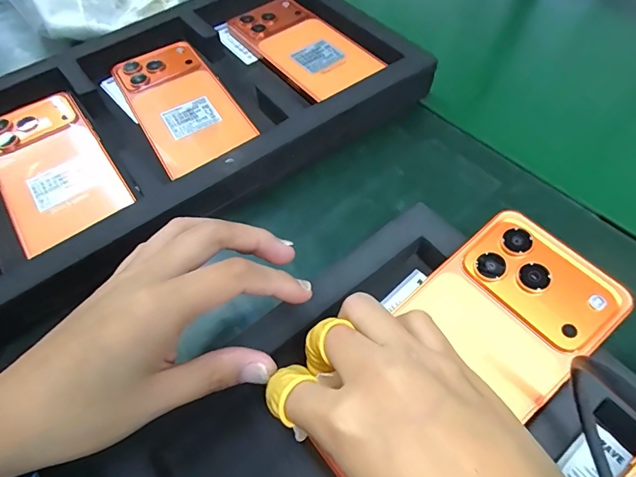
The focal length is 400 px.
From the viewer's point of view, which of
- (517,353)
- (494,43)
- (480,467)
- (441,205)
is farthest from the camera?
(494,43)

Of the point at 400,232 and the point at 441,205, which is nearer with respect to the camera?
the point at 400,232

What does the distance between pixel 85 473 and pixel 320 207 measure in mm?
204

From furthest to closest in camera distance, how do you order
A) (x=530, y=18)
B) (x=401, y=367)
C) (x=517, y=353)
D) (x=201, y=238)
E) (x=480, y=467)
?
(x=530, y=18), (x=517, y=353), (x=201, y=238), (x=401, y=367), (x=480, y=467)

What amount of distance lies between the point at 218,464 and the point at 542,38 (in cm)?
134.7

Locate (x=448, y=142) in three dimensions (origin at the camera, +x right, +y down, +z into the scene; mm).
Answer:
(103, -76, 318)

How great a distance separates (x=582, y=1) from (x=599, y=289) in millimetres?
1235

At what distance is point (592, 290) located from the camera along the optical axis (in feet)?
0.652

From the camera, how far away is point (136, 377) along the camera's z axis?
143mm

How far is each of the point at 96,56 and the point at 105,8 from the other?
0.231 feet

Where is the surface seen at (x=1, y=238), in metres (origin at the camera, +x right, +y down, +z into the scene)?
(-0.217, 0.000, 0.267)

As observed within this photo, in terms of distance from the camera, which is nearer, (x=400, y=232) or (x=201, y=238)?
(x=201, y=238)

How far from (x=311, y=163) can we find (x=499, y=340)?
0.183 m

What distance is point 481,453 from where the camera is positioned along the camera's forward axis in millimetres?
120

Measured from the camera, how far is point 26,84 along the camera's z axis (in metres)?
0.334

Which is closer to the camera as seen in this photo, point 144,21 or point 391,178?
point 391,178

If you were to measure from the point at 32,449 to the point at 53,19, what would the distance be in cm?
39.3

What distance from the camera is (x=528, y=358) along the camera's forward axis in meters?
0.194

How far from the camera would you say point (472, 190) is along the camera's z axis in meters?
0.288

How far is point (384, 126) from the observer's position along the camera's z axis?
1.082 feet

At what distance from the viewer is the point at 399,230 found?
0.237 metres

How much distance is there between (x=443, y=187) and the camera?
29.3 cm

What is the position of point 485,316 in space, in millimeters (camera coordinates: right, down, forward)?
(85, 40, 204)
